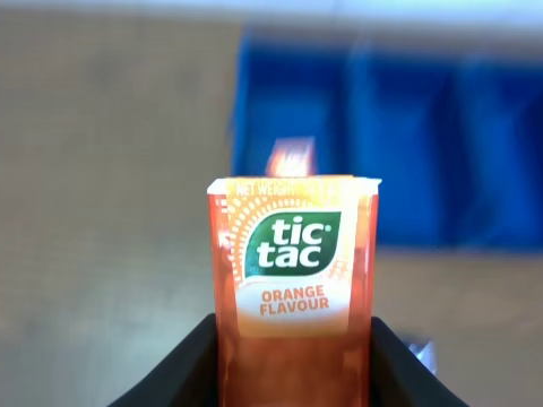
<question>Which of the surface at x=207, y=345 and the surface at x=481, y=181 is at the front, depth-wise?
a. the surface at x=481, y=181 b. the surface at x=207, y=345</question>
<answer>b. the surface at x=207, y=345</answer>
<question>How far away from the viewer does the surface at x=313, y=166 sit?
a. 23.0 cm b. 52.9 cm c. 80.1 cm d. 34.9 cm</question>
<answer>d. 34.9 cm</answer>
<question>I'd like the distance from the camera to the surface at x=174, y=165.
a. 34.4 cm b. 24.6 cm</question>
<answer>a. 34.4 cm</answer>
<question>40 cm — is the surface at x=387, y=69 closer than that to the camera?
a. No b. Yes</question>
<answer>b. Yes</answer>
<question>The surface at x=529, y=143 — depth?
a. 35.7 cm b. 13.0 cm c. 59.0 cm d. 21.6 cm</question>
<answer>a. 35.7 cm</answer>
<question>Next, the distance between the surface at x=529, y=143 and the surface at x=313, y=166.
a. 22.2 cm b. 64.6 cm c. 37.8 cm d. 13.0 cm</question>
<answer>a. 22.2 cm</answer>
<question>Compute the depth of the surface at x=476, y=337 in camera coordinates.
a. 30.1 cm b. 10.9 cm c. 18.1 cm</question>
<answer>a. 30.1 cm</answer>
